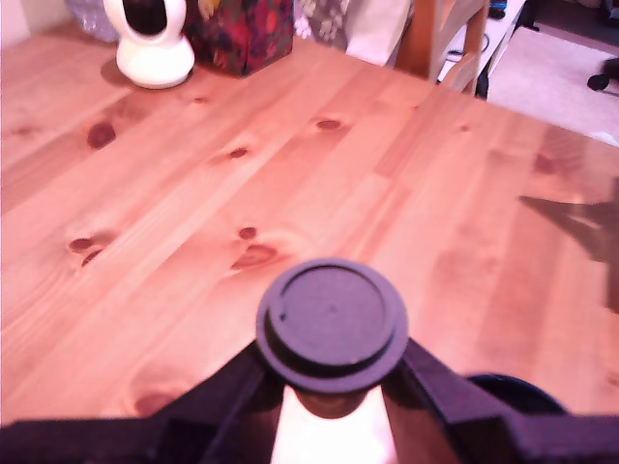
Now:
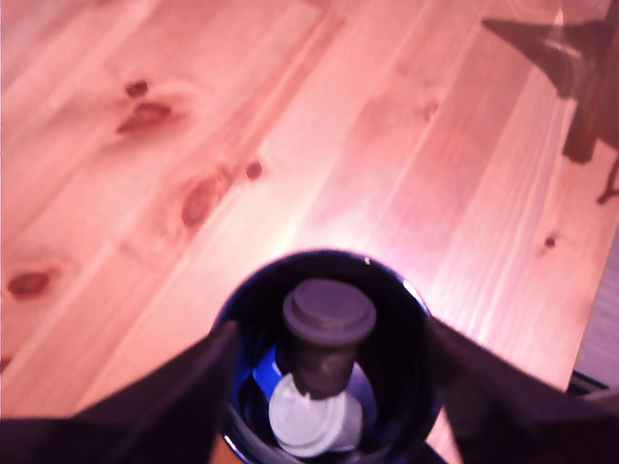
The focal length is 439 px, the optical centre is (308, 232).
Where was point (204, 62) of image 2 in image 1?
[302, 214]
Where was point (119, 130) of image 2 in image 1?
[234, 266]
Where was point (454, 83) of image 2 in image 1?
[506, 244]
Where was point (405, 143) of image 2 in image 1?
[477, 290]
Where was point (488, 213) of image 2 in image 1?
[559, 353]
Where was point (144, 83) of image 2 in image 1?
[253, 228]
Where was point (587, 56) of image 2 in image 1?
[603, 228]
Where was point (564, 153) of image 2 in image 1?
[608, 306]
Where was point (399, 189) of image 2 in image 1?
[480, 329]
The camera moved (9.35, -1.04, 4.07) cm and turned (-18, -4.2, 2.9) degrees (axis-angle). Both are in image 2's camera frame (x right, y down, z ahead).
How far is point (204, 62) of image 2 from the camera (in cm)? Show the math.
Same point in image 1: (302, 214)
Lens distortion: small
Corrected for the turn = (302, 214) rotated by (18, 4.2, -2.9) degrees = (330, 69)
Parallax in x = 330 - 204 = 126 px
Pixels from centre = 330 - 308 = 22 px
Depth = (focal length · move right - pixels from centre · move ahead) / parallax = (439 · 9.35 - 22 · 4.07) / 126 = (4104.65 - 89.54) / 126 = 4015.11 / 126 = 31.9 cm
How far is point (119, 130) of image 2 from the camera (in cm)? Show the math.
Same point in image 1: (234, 266)
Lens distortion: small
Corrected for the turn = (234, 266) rotated by (18, 4.2, -2.9) degrees = (264, 129)
Parallax in x = 264 - 119 = 145 px
Pixels from centre = 264 - 308 = -44 px
Depth = (focal length · move right - pixels from centre · move ahead) / parallax = (439 · 9.35 - (-44) · 4.07) / 145 = (4104.65 - (-179.08)) / 145 = 4283.73 / 145 = 29.5 cm
